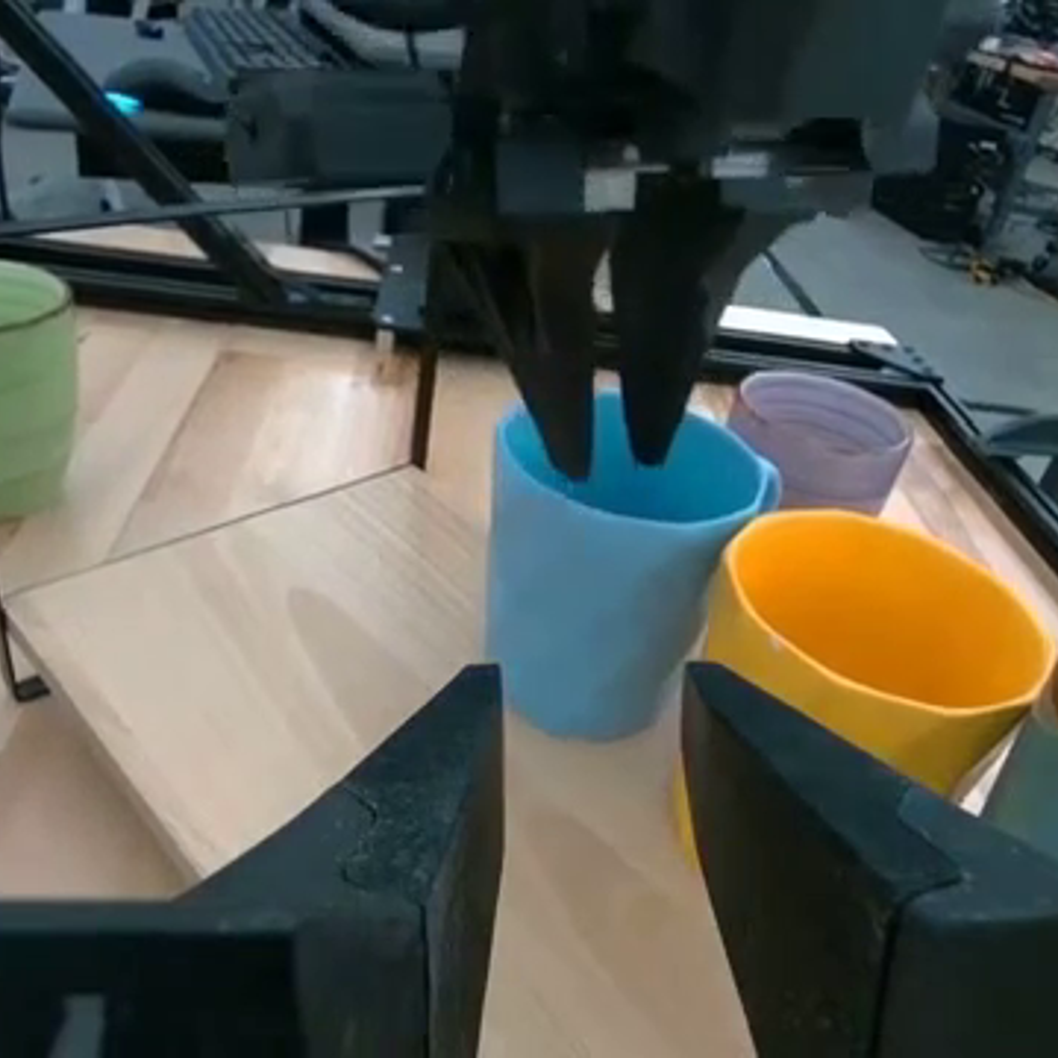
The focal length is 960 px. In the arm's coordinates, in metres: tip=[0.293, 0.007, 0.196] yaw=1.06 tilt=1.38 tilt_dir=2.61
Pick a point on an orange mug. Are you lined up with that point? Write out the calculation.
Orange mug: pixel (877, 662)
Going straight down, the gripper lands: below the image
Gap right in the image ≈ 0.116 m
Gap up in the image ≈ 0.149 m
Image right, in the arm's axes = (cos(yaw), sin(yaw)) = (cos(1.06), sin(1.06)) = (0.489, 0.872)
Image up, in the arm's axes = (-sin(yaw), cos(yaw)) = (-0.872, 0.489)
Move = gap right · image right + gap up · image up = 0.116 · (0.489, 0.872) + 0.149 · (-0.872, 0.489) = (-0.073, 0.174) m
Target = tip + move = (0.293, 0.007) + (-0.073, 0.174) = (0.220, 0.181) m
Distance to move = √((-0.073)² + 0.174²) = 0.189 m
Lined up (within 0.02 m)? 0.189 ≥ 0.02, so no
